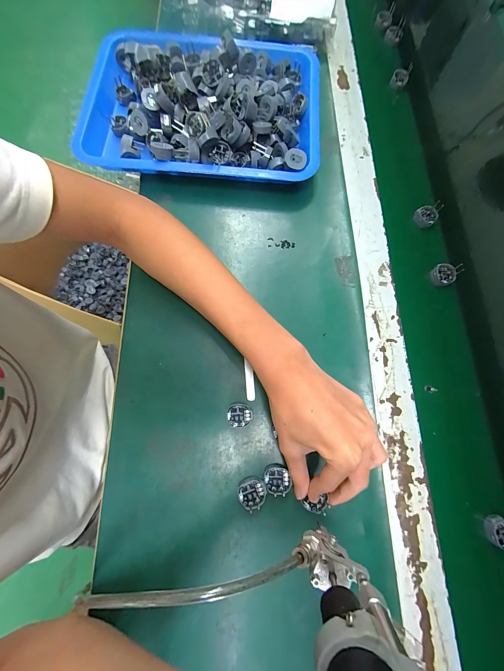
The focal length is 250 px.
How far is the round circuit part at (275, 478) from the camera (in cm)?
26.3
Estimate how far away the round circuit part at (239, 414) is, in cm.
28.1
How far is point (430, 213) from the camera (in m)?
0.353
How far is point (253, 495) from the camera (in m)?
0.256
